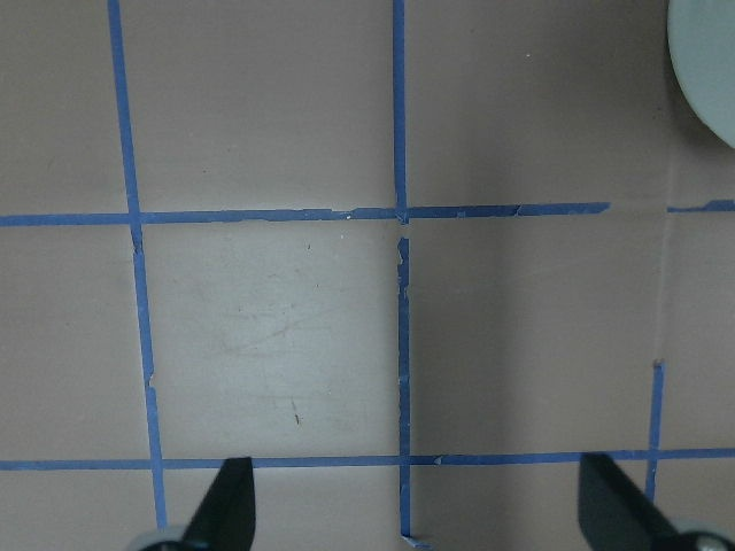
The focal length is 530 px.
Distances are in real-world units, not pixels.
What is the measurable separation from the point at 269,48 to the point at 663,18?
332 mm

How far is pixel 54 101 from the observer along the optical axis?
45.8 cm

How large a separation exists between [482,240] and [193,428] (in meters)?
0.326

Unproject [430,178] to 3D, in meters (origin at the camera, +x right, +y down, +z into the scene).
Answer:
(0.052, -0.087, 0.469)

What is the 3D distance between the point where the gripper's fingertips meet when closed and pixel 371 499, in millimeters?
397

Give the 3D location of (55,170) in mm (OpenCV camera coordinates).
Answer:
(-277, -94, 468)

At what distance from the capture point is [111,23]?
447 mm

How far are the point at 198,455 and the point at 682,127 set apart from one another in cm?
53.5

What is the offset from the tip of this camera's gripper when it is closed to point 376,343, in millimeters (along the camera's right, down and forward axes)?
(-7, 4, 335)

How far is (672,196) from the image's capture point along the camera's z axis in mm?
471

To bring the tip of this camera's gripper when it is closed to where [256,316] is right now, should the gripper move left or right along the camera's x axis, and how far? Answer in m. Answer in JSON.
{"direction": "left", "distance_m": 0.117}

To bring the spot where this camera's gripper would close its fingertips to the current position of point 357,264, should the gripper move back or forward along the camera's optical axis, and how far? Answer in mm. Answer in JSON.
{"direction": "forward", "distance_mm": 322}

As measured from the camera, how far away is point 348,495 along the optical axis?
52.3 centimetres

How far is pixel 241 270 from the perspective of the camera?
0.483 meters

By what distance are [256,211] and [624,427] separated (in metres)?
0.401

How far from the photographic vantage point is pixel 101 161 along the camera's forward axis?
1.531 feet

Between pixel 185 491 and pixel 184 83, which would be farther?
pixel 185 491

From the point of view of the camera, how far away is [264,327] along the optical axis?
49.2 centimetres

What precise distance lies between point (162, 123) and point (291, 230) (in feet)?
0.469

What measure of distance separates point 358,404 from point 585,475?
377mm

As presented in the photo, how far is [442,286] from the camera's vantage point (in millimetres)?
486

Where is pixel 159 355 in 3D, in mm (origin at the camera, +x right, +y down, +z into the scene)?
(-198, 73, 498)

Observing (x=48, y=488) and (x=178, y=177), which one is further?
(x=48, y=488)

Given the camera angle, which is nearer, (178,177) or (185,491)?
(178,177)

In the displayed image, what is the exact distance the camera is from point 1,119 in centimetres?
46.0
